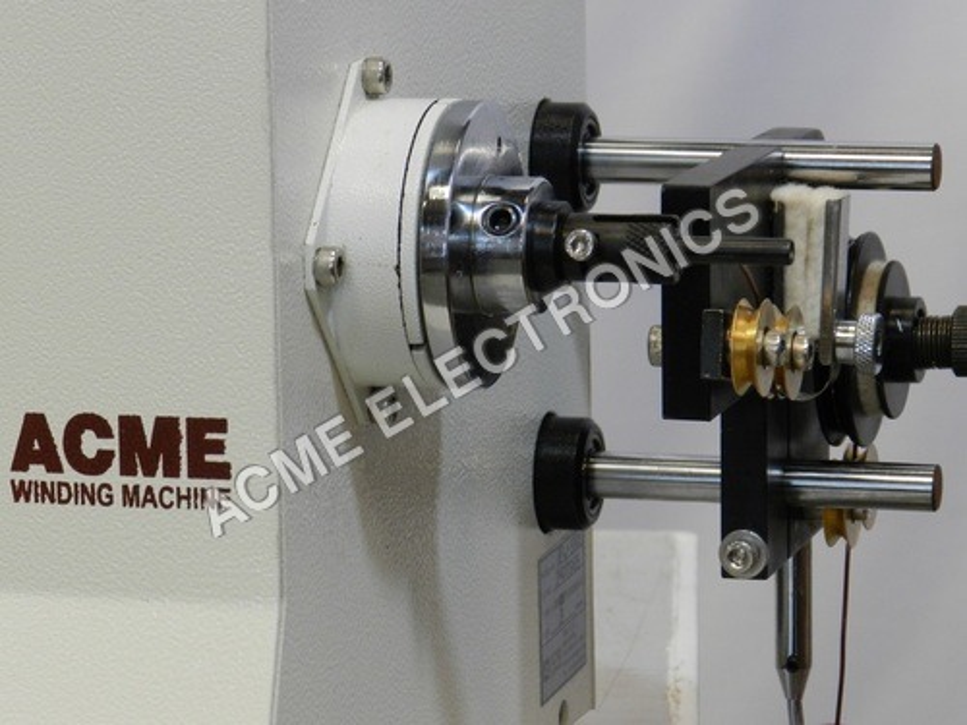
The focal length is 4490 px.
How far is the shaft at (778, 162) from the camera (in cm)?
113.1
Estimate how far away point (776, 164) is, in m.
1.125
